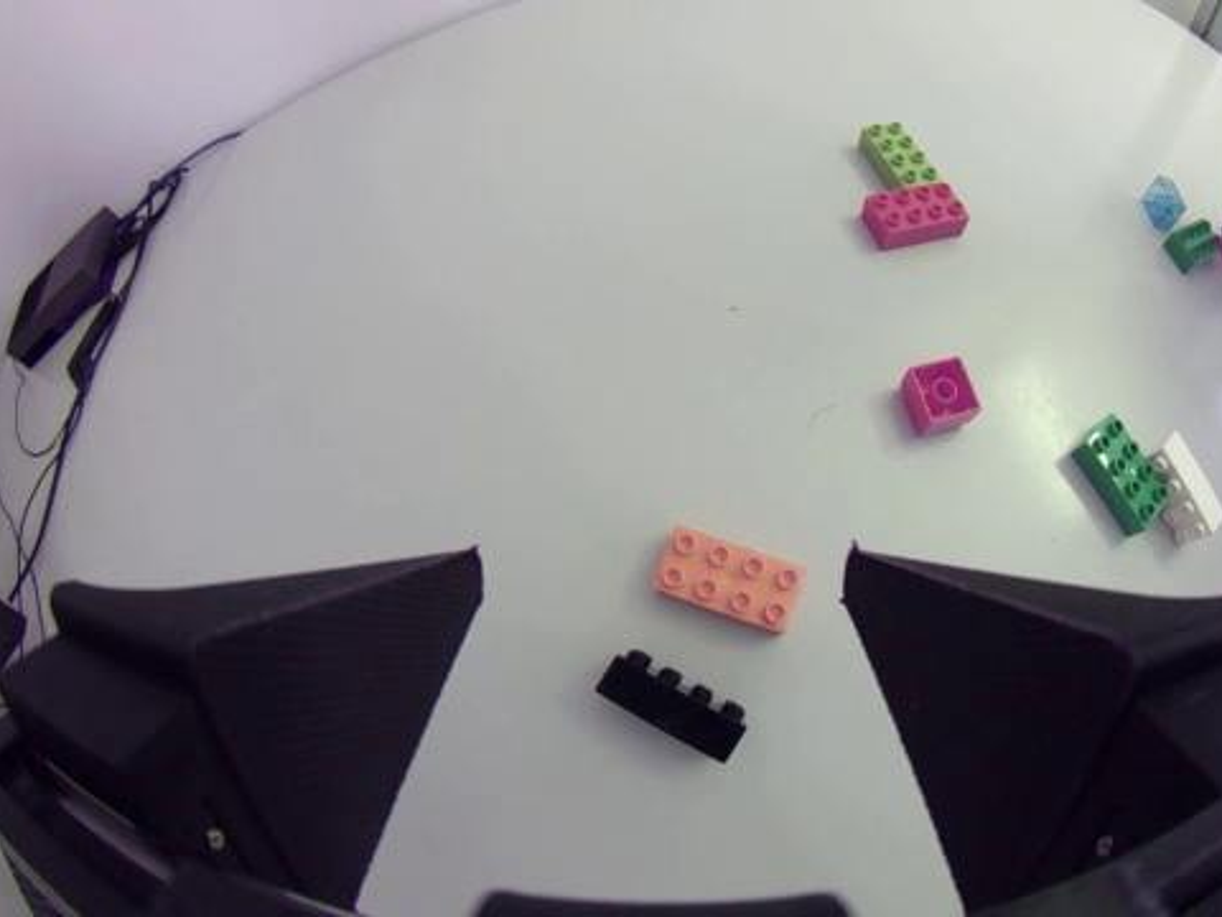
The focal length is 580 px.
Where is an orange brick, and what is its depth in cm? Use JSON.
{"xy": [716, 574], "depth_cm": 24.8}
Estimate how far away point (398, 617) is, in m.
0.08
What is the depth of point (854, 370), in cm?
29.8
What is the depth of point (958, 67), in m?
0.40
